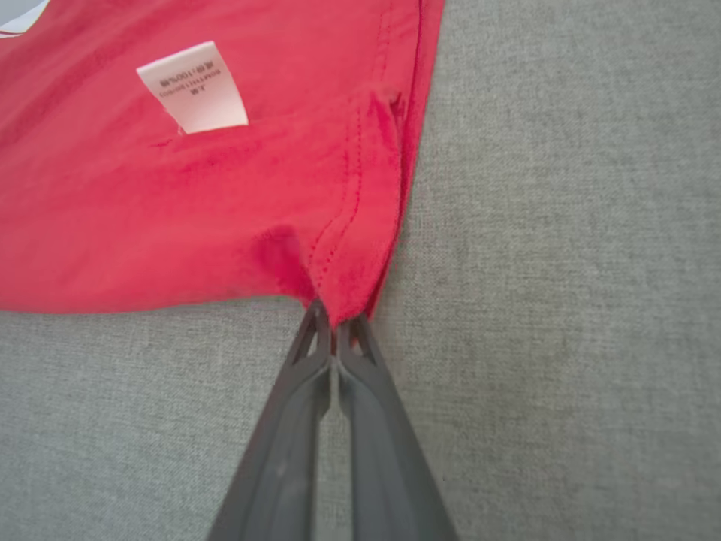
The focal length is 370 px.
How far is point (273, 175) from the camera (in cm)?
13.4
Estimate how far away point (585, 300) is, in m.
0.095
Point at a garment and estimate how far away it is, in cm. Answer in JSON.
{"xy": [130, 204], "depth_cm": 14.9}
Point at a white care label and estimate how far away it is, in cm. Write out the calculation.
Position in the image: (194, 86)
Endpoints: (176, 53), (207, 130)
Apparent size = √((207 − 176)² + (130 − 53)²) = 83 px
Real size ≈ 3.0 cm
Distance = focal length × real size ÷ apparent size = 370 × 3.0 ÷ 83 = 13.4 cm
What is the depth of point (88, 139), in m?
0.172
